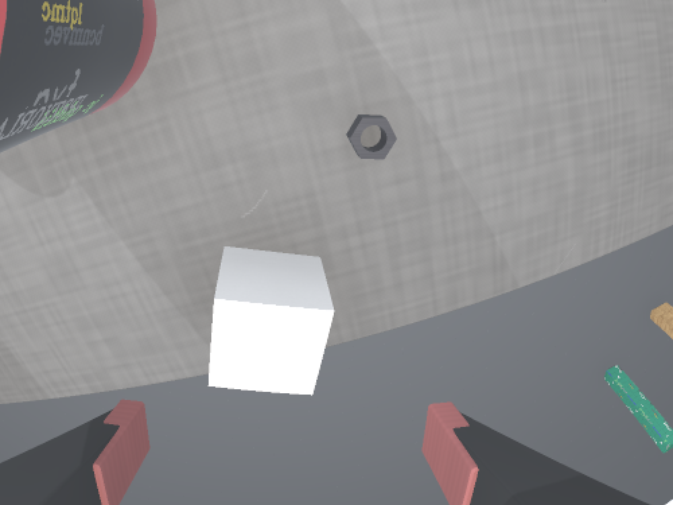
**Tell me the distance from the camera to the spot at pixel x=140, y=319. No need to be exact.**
15 cm, roughly.

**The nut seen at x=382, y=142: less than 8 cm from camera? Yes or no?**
No

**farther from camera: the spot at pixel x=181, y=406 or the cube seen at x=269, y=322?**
The spot at pixel x=181, y=406 is more distant.

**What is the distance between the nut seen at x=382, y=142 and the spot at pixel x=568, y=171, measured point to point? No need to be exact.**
About 8 cm apart.

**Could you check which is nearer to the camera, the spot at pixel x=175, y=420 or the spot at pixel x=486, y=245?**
It looks like the spot at pixel x=486, y=245 is nearer.

